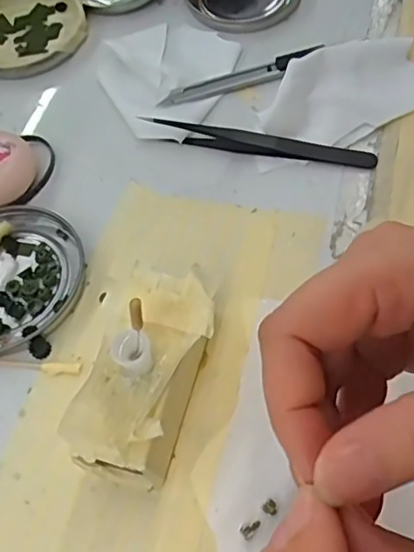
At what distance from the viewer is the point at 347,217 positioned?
0.290 m

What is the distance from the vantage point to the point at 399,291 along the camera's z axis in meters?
0.153

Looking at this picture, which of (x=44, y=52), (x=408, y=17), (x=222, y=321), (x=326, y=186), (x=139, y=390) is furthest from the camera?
(x=44, y=52)

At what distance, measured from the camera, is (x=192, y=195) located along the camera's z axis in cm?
31.4

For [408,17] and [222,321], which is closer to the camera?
[222,321]

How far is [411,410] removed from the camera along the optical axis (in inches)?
5.57

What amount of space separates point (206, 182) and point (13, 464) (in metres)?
0.162

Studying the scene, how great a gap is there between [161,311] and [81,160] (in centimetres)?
13.0

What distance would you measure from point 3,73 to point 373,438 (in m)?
0.331

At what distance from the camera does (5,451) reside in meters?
0.265

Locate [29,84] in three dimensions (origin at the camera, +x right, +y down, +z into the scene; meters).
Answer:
(-0.107, -0.119, 0.367)

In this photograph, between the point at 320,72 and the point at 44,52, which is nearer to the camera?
the point at 320,72

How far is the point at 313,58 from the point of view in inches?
12.42

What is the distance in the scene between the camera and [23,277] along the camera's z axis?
302mm

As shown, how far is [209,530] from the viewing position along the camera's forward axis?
23.3 centimetres

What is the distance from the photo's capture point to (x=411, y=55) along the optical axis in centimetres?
32.2

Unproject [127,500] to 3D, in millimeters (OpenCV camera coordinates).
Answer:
(-30, 89, 245)

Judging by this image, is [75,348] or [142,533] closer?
[142,533]

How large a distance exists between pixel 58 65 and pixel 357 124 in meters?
0.190

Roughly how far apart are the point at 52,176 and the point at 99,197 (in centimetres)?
3.2

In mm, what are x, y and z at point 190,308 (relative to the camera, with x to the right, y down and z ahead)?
(-6, 13, 243)

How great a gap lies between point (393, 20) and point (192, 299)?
0.237 meters

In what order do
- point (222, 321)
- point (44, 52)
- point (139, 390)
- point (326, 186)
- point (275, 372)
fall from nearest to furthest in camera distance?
point (275, 372), point (139, 390), point (222, 321), point (326, 186), point (44, 52)
